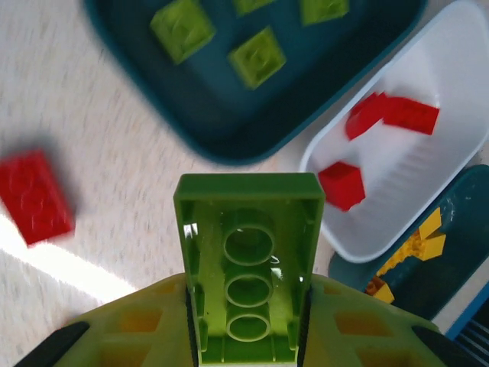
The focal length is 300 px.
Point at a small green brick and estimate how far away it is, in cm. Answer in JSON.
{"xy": [258, 57], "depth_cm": 23.9}
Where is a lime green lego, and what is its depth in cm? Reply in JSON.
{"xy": [182, 27], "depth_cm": 20.8}
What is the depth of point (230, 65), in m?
0.25
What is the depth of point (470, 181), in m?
0.38
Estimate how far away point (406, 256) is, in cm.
39.9
